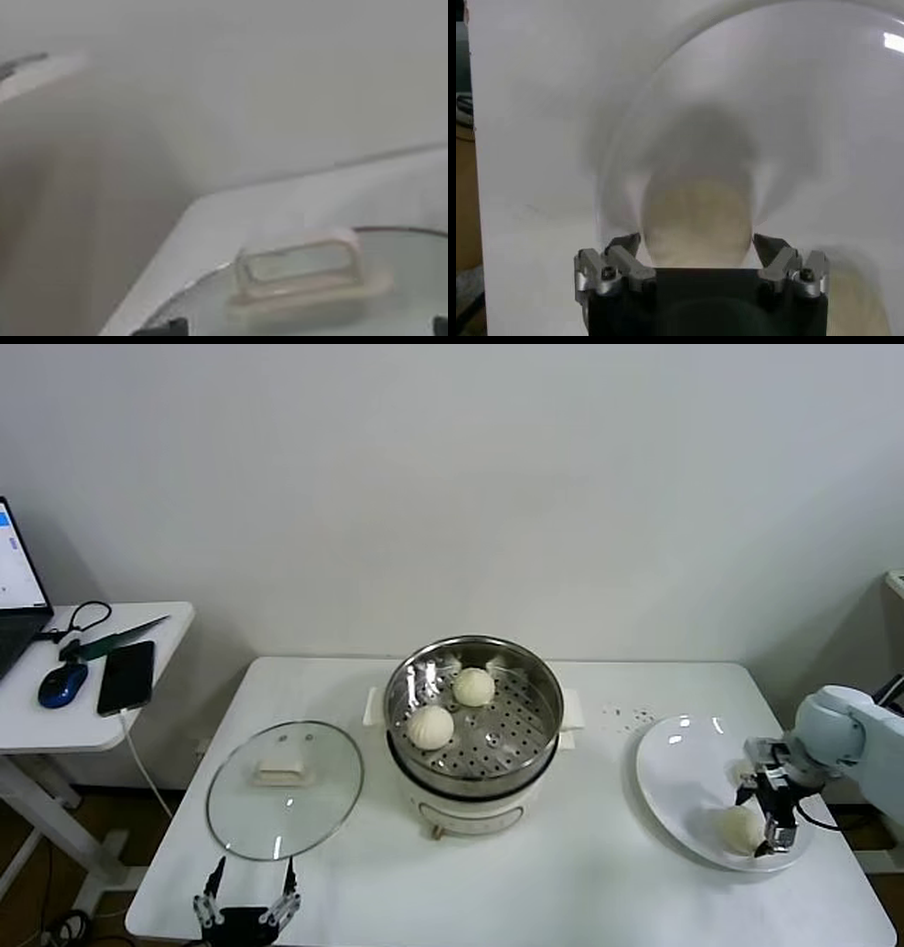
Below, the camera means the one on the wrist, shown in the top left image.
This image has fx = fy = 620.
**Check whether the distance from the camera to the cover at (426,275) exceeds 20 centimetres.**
yes

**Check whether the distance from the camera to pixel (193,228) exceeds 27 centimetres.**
yes

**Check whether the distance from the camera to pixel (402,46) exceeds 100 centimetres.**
no

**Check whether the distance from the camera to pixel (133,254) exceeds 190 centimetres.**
no

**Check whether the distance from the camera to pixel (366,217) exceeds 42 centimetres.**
yes

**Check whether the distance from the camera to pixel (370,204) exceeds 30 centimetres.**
yes

